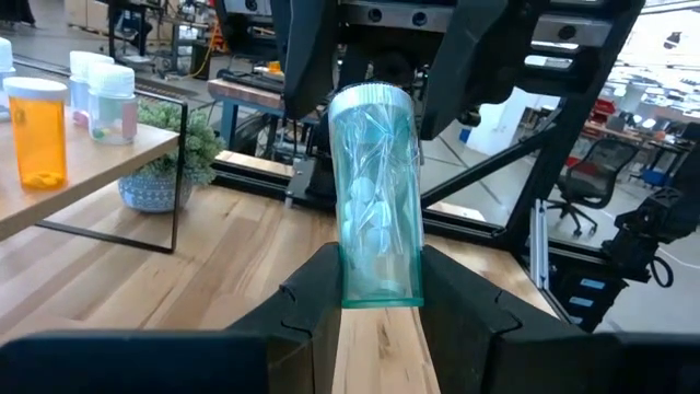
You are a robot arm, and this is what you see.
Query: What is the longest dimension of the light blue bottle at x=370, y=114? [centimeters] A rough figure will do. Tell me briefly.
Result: It comes to about 7 centimetres.
